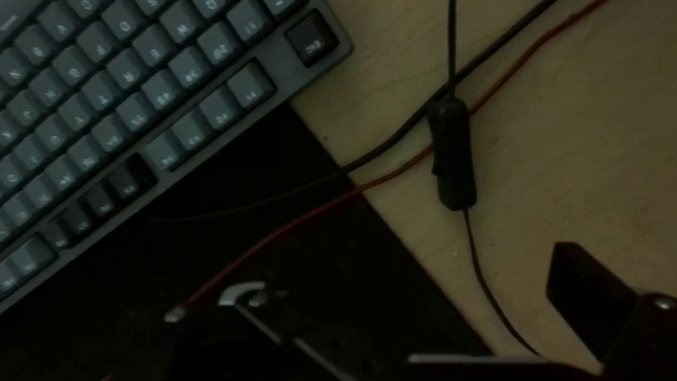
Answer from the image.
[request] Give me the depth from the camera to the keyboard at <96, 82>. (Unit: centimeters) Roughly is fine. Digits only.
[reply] 24
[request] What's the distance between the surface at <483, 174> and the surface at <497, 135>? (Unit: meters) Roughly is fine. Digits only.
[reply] 0.02
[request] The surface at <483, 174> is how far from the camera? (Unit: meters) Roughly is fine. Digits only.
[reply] 0.26
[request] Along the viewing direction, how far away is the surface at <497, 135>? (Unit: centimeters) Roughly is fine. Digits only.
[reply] 25
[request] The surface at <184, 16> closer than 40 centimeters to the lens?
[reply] Yes.
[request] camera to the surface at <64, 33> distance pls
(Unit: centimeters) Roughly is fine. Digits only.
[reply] 23
